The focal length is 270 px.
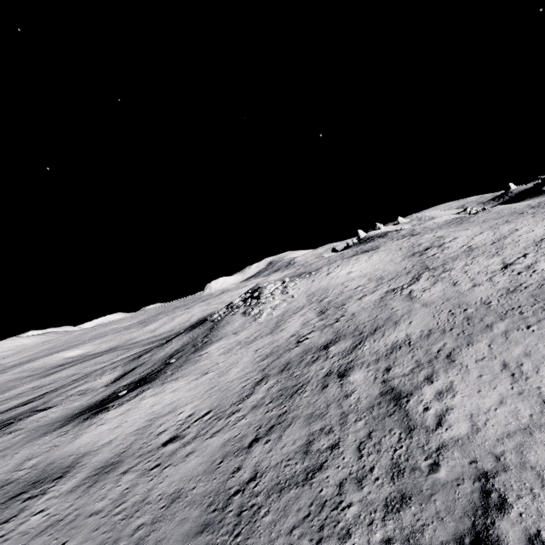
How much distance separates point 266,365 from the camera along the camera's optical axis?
19.8 m

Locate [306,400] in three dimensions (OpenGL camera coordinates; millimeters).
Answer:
(1798, -6680, -14203)

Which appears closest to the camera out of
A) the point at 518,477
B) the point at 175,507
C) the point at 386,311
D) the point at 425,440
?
the point at 518,477

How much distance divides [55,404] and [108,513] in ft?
95.2

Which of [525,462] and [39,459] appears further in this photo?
[39,459]

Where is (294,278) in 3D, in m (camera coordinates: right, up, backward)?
(3.14, -0.80, -39.34)

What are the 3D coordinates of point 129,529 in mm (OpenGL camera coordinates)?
(-5303, -9488, -10070)

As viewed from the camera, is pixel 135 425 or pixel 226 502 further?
pixel 135 425

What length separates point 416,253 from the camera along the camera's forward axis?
3266 centimetres

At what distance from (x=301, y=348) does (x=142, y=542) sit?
43.8 feet

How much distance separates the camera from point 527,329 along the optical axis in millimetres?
13109

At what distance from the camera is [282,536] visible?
7949 millimetres

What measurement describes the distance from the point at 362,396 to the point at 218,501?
7.37 meters

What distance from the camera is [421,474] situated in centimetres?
841

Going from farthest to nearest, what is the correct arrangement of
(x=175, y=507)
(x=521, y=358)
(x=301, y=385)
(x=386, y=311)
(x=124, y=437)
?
(x=386, y=311), (x=124, y=437), (x=301, y=385), (x=521, y=358), (x=175, y=507)

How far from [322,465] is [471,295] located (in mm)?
15260

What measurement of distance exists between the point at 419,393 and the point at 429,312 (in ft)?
26.4

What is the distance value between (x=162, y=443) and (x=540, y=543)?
15.5m

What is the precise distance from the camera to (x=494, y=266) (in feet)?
69.8

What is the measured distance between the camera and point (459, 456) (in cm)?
859

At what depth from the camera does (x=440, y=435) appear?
376 inches

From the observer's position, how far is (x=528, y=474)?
291 inches

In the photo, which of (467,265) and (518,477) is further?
(467,265)
